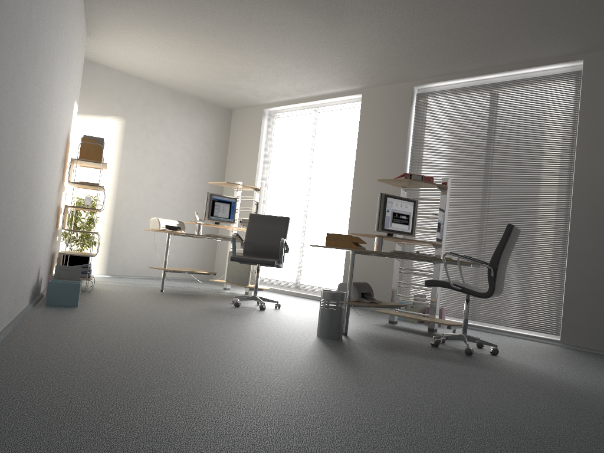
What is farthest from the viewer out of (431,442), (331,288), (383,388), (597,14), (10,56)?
(331,288)

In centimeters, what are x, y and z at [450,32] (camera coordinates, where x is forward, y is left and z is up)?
(521, -148, 193)

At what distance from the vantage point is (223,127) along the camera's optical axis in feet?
29.7

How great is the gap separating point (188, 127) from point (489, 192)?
489 centimetres

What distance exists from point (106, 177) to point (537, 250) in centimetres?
575

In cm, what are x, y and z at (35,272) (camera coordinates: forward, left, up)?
(423, 216, -37)

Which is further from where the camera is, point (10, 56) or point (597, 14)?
point (597, 14)

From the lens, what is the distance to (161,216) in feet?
27.0

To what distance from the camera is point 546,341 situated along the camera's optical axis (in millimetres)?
5296

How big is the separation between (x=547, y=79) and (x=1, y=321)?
18.2ft

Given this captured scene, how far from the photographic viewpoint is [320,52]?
6089mm

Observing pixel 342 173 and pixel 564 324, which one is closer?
pixel 564 324

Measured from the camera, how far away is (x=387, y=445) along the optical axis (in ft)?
6.21

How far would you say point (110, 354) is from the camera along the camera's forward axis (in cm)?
282

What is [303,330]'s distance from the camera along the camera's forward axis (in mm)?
4457

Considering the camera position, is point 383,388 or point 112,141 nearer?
point 383,388

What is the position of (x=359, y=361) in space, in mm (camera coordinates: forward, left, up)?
(3350, -368, -867)

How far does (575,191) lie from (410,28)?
2.34 meters

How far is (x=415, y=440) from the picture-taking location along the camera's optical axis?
197 cm

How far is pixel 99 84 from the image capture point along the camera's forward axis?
24.2 feet

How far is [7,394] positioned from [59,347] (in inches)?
34.9

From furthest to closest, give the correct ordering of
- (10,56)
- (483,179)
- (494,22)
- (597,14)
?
1. (483,179)
2. (494,22)
3. (597,14)
4. (10,56)

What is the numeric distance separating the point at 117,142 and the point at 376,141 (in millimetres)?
3744
